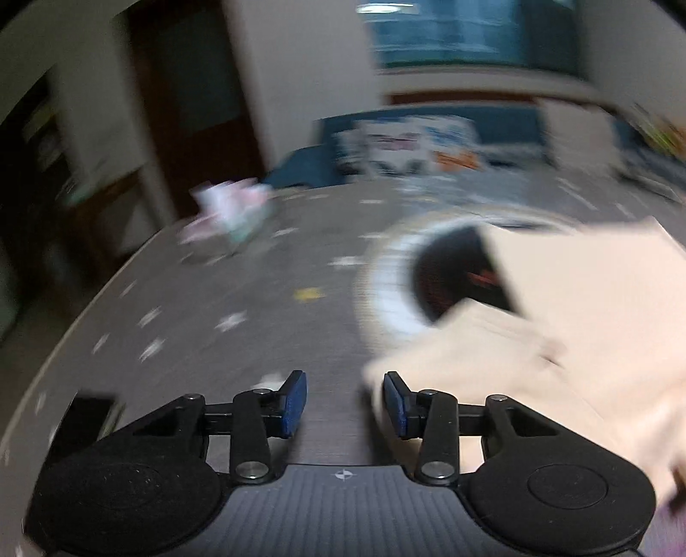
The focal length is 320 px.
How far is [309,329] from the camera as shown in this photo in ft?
0.834

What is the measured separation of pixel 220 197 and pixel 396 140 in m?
1.251

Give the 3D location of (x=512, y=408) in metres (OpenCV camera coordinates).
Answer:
(0.052, 0.033, 0.086)

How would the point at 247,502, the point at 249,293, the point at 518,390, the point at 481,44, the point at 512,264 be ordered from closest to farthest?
the point at 247,502, the point at 518,390, the point at 512,264, the point at 249,293, the point at 481,44

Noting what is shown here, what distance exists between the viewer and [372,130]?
1428 millimetres

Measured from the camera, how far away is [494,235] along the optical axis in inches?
12.41

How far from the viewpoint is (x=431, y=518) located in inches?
1.80

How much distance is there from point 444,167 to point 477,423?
1441 mm

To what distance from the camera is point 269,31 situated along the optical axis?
1348mm

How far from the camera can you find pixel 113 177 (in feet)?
6.054

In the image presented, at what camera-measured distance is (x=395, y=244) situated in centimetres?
34.6

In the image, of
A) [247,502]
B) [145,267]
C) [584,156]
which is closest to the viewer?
[247,502]

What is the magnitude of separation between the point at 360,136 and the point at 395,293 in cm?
147.8

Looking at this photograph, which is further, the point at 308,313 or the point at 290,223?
the point at 290,223

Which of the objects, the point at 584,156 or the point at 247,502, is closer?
the point at 247,502

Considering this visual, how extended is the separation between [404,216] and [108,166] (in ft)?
8.376

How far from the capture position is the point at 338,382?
206mm

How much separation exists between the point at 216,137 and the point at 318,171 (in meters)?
1.115

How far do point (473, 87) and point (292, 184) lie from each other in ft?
5.774

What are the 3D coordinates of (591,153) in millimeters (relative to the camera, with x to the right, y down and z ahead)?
(1470, -890, 1340)

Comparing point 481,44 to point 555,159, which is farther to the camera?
point 481,44

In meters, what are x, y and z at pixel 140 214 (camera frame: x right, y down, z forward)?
(-1.605, -0.678, 2.047)

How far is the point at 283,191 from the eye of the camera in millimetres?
1141
